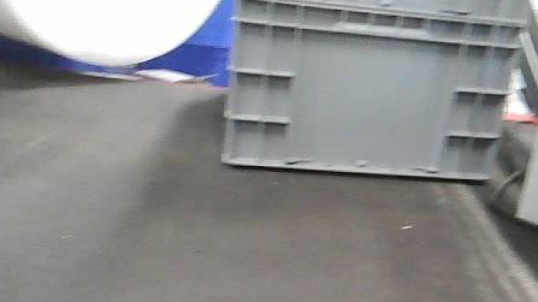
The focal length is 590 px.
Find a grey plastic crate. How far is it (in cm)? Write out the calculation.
Location: (341, 88)
Edges: (231, 78), (501, 104)
Span in the image = sqrt((501 - 231)^2 + (104 - 78)^2) = 271 px
Real span: about 38.3 cm
Depth = focal length * real span / span in the image = 590 * 38.3 / 271 = 83.4 cm
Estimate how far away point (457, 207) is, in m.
0.788
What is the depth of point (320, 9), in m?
0.788
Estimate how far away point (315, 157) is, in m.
0.862
